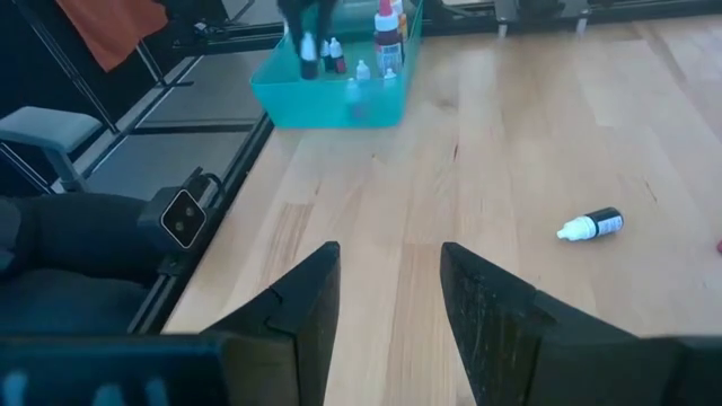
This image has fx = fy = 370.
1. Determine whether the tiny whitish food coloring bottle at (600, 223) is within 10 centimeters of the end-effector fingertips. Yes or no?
no
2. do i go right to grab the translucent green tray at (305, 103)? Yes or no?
no
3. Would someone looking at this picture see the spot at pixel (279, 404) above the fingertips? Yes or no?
No.
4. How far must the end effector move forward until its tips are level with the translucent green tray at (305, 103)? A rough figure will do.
Close to 14 inches.
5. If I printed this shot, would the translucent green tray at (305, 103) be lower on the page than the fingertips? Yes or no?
No.
